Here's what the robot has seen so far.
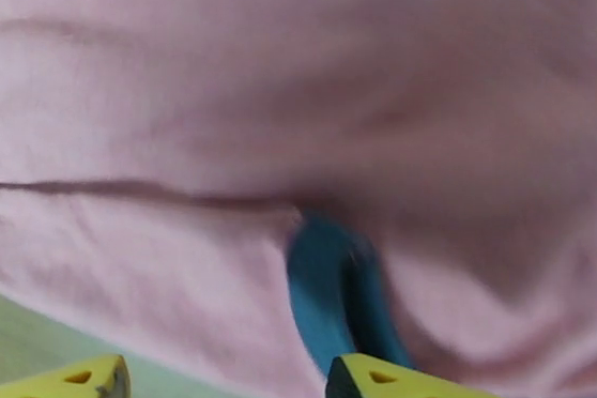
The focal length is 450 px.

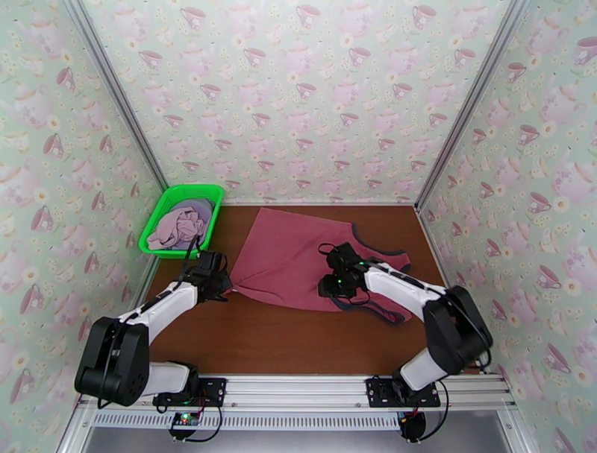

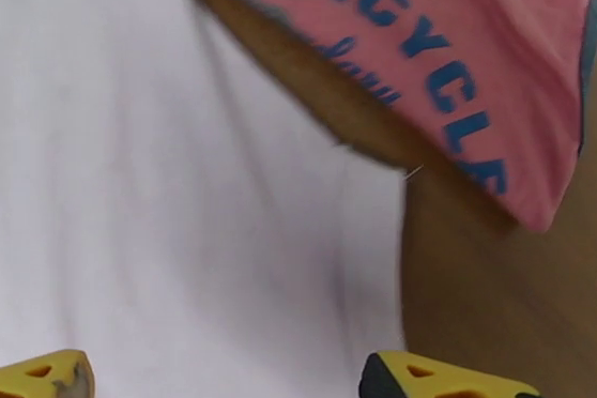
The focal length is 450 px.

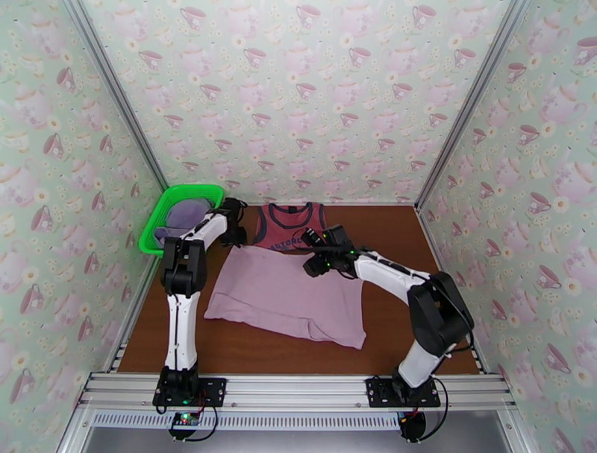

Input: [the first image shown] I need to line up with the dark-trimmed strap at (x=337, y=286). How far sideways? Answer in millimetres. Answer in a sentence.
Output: Relative to the jaws, the side-to-side position of the dark-trimmed strap at (x=337, y=286) is 24 mm to the right.
